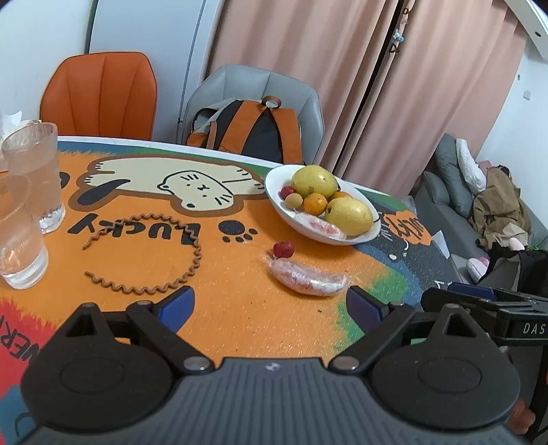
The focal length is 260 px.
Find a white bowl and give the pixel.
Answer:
(279, 202)

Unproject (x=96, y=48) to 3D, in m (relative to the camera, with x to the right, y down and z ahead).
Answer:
(-0.736, -0.754, 0.673)

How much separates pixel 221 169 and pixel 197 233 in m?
0.184

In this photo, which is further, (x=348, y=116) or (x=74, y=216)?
(x=348, y=116)

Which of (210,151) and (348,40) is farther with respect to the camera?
(348,40)

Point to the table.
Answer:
(239, 308)

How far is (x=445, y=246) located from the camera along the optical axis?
147.9 centimetres

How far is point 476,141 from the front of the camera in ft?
5.810

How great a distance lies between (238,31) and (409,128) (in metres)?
1.360

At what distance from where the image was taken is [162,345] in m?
0.065

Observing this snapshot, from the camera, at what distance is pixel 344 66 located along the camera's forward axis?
130.4cm

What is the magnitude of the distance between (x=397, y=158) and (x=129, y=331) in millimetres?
2059

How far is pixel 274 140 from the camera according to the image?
746mm

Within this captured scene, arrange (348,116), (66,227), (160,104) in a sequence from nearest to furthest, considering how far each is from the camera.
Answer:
(66,227)
(160,104)
(348,116)

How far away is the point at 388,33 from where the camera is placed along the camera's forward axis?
1130 millimetres

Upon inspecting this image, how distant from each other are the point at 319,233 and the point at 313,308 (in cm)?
9.9

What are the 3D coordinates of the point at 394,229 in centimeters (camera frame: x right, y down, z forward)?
(25.7, 0.3, 49.0)

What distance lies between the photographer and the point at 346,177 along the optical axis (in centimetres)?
182.4

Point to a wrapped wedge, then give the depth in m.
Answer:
[320,227], 0.357 m

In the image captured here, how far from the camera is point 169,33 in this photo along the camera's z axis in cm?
73.2
